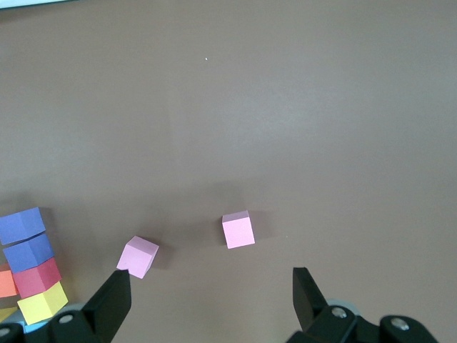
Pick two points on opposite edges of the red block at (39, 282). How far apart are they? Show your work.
Real size ~ 5.7 cm
Endpoints: (33, 268), (43, 291)
Apparent size = sqrt((43 - 33)**2 + (291 - 268)**2) = 25 px
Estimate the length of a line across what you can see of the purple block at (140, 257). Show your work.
Real size ~ 6.7 cm
Endpoints: (123, 250), (151, 263)
Apparent size = sqrt((151 - 123)**2 + (263 - 250)**2) = 31 px
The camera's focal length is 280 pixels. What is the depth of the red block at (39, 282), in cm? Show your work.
Depth = focal length * real size / apparent size = 280 * 5.7 / 25 = 63.8 cm
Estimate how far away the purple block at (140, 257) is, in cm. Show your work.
Depth = focal length * real size / apparent size = 280 * 6.7 / 31 = 60.5 cm
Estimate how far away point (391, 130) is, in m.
0.632
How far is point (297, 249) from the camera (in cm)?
66.1
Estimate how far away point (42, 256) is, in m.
0.635
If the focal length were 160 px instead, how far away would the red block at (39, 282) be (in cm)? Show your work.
Depth = focal length * real size / apparent size = 160 * 5.7 / 25 = 36.5 cm
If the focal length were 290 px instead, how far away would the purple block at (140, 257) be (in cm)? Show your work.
Depth = focal length * real size / apparent size = 290 * 6.7 / 31 = 62.7 cm
